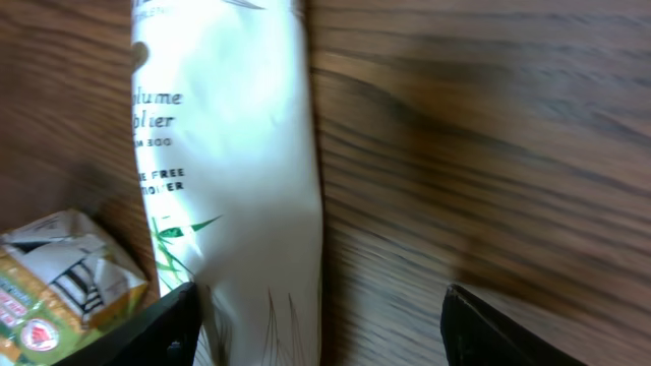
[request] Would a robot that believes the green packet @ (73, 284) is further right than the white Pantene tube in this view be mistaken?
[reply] yes
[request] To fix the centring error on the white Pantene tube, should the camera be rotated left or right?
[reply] left
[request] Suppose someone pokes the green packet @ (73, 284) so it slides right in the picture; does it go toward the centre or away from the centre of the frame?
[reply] toward the centre
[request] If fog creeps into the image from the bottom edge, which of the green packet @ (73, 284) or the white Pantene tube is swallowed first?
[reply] the green packet
